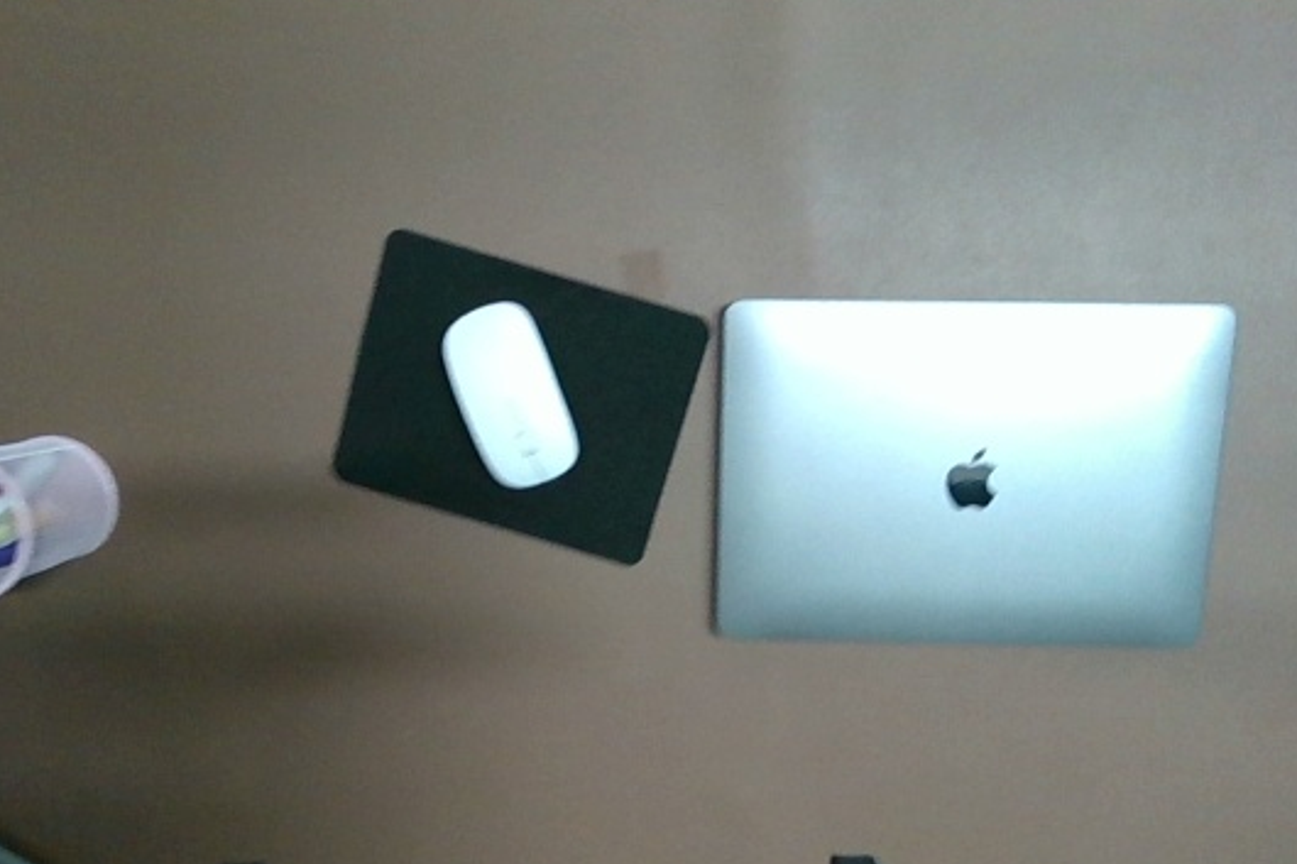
Prompt: Compute the depth of the silver-grey laptop in camera coordinates. In inches, please.
Response: 22.8 inches

Prompt: how wide the silver-grey laptop is in inches?
Response: 8.2 inches

Prompt: Okay, and how long is the silver-grey laptop in inches?
Response: 11.9 inches

